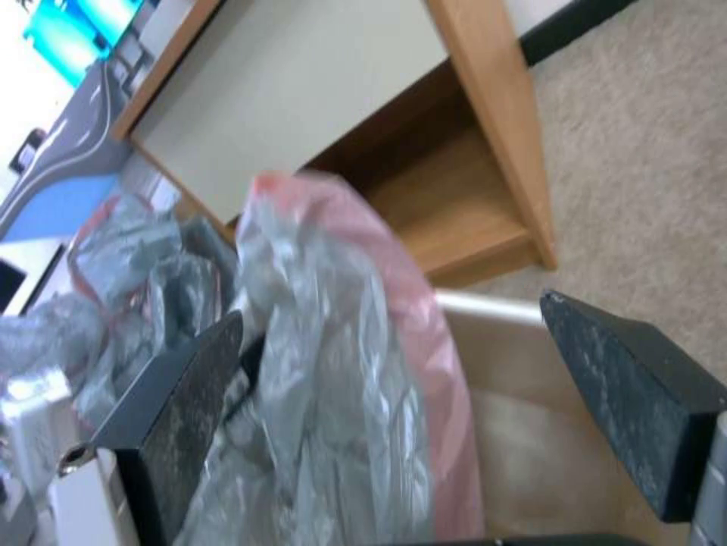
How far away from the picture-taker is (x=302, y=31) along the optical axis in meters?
0.352

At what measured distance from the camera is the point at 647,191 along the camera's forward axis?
471 mm

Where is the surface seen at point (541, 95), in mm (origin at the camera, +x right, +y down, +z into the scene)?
(314, -237, 655)

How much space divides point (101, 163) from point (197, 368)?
19.998 feet

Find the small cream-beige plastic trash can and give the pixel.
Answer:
(522, 387)

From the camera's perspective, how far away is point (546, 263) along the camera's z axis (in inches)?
19.53

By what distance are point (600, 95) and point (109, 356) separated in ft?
3.519

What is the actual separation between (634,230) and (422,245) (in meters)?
0.278

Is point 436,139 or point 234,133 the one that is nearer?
point 234,133

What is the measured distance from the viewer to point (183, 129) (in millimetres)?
447

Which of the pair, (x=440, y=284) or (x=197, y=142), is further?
(x=440, y=284)

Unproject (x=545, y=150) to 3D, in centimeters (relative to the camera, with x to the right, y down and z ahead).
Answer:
(29.5, -15.1, 60.1)

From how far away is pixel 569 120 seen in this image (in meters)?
0.597

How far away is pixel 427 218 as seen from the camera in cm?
60.6

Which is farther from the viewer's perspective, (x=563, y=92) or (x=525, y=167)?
(x=563, y=92)

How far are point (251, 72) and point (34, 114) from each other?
6.224 metres

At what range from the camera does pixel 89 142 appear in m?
4.820

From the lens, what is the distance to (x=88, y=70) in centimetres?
476.5
